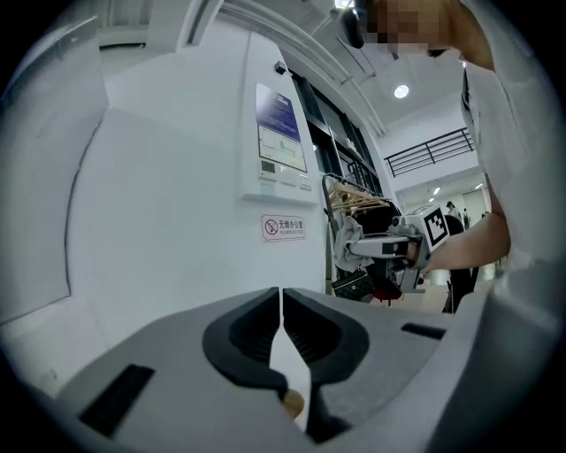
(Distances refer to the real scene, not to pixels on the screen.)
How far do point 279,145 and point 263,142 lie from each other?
0.092m

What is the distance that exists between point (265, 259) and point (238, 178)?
1.142 feet

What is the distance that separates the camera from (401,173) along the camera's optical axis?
431.8cm

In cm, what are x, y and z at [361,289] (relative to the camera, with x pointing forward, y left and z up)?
(55.4, -38.5, -31.7)

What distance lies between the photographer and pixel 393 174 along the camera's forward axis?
4553 mm

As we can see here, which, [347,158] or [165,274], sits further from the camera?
[347,158]

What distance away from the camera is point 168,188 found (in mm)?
348

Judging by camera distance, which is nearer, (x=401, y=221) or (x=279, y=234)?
(x=401, y=221)

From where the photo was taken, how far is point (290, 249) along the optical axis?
60.2 centimetres

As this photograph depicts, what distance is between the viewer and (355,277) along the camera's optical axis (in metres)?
0.584

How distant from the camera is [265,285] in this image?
0.486m

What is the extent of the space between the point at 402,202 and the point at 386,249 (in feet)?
20.733

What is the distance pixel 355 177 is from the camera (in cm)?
242.7

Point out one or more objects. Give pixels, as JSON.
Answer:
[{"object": "bowl", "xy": [293, 404]}]

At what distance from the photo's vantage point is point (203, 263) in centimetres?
38.0

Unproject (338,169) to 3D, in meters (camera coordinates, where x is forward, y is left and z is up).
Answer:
(1.793, -0.828, 0.813)

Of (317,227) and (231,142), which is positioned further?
(317,227)

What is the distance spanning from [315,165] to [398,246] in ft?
2.463
